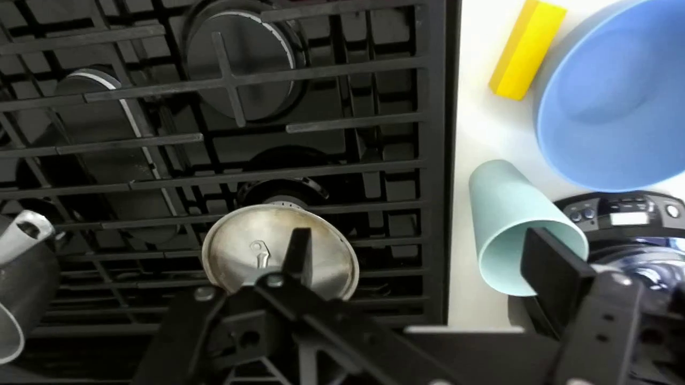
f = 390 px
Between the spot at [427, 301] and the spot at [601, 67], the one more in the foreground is the spot at [601, 67].
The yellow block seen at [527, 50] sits 0.37m from the camera.
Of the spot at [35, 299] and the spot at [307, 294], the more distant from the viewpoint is the spot at [35, 299].
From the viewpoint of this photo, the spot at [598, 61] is 0.38m away.
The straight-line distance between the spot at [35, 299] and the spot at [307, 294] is 0.52m.
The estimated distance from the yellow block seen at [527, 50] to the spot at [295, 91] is 0.23m.
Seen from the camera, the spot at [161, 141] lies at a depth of 0.41m.
